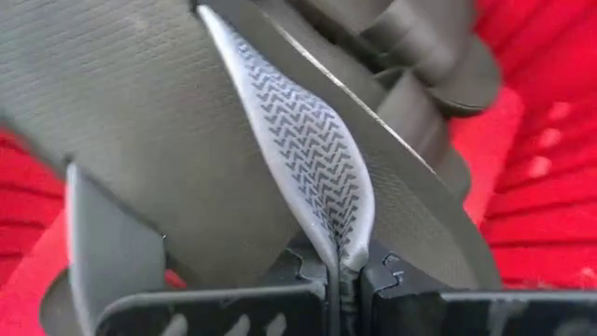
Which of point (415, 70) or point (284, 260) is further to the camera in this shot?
point (415, 70)

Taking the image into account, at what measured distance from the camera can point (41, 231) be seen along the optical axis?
0.278 metres

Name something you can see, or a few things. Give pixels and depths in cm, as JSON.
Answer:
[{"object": "dark grey thong flip-flop", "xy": [140, 121], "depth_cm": 10.6}]

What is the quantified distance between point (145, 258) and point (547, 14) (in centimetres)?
35.9

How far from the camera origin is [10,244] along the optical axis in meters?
0.254

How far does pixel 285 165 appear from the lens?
3.48 inches

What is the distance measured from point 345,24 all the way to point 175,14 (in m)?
0.177

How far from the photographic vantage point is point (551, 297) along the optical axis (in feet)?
0.117

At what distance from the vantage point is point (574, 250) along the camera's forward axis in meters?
0.189

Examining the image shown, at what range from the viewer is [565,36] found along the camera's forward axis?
0.268 meters

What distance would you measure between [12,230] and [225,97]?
10.63 inches

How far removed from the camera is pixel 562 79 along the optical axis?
0.924 feet

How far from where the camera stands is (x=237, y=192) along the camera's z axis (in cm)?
11.5

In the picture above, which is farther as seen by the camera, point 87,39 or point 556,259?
point 556,259

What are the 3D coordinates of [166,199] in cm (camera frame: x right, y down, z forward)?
(-5.1, 1.1, 11.4)

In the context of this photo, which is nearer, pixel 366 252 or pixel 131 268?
pixel 366 252

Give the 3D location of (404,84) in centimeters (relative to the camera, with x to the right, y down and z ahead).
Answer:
(8.0, -6.7, 23.3)

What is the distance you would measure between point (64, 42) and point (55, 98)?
18 mm
